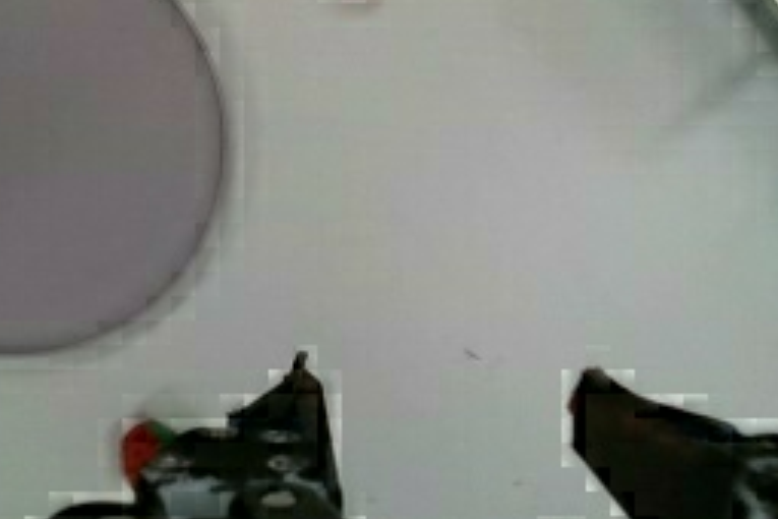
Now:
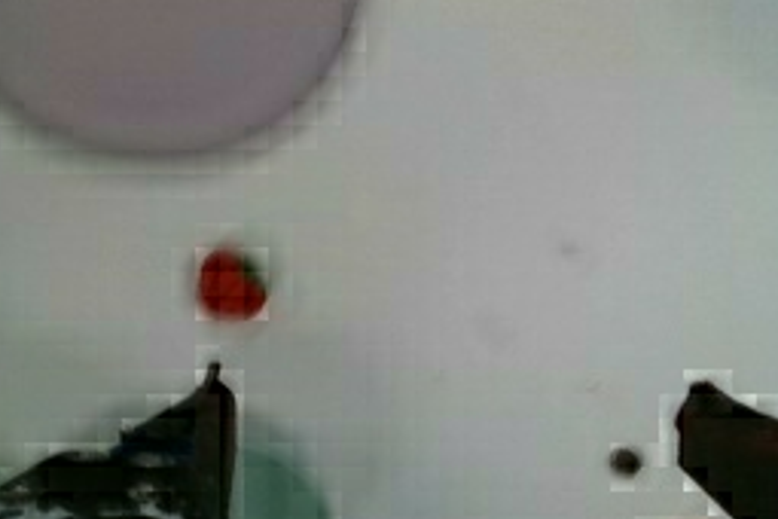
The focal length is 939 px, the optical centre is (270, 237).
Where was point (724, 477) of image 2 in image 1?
on the gripper
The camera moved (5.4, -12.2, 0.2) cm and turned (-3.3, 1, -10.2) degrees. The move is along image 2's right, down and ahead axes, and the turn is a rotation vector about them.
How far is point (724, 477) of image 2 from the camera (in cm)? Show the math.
Match in image 1: it moves with the camera, so can't triangulate
Estimated depth ~ 15.3 cm
